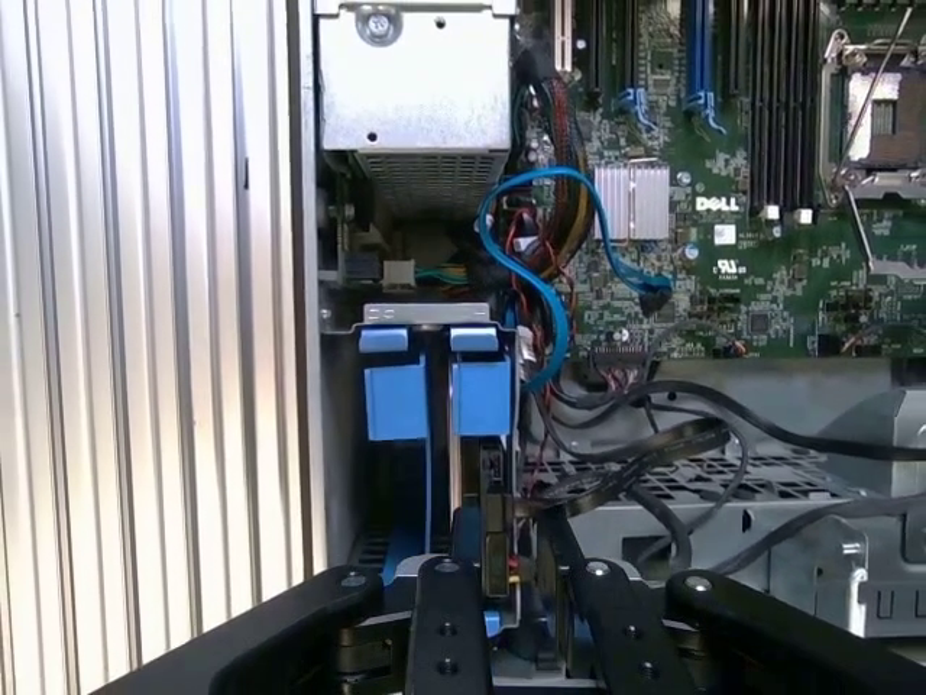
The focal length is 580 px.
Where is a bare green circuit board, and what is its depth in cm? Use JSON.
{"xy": [792, 283], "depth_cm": 34.9}
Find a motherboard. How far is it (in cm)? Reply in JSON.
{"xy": [754, 129], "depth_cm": 33.5}
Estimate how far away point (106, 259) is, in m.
0.332
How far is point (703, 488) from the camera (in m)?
0.297
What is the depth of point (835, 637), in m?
0.086
